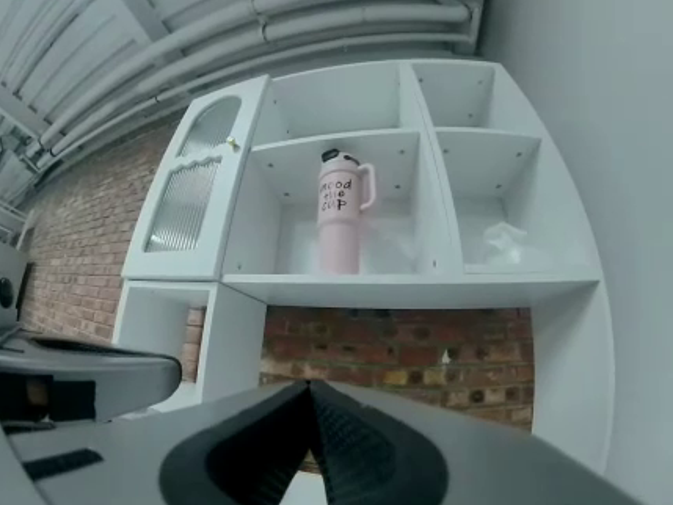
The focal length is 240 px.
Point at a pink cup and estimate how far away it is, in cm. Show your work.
Pixel: (339, 212)
Edge pixels: (317, 210), (361, 213)
Size in the image = √((361 - 317)² + (213 - 210)²) = 44 px
True size ≈ 8.0 cm
Distance = focal length × true size / size in the image = 240 × 8.0 / 44 = 43.6 cm
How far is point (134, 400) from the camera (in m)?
0.093
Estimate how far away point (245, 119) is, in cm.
53.3
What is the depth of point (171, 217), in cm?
50.0
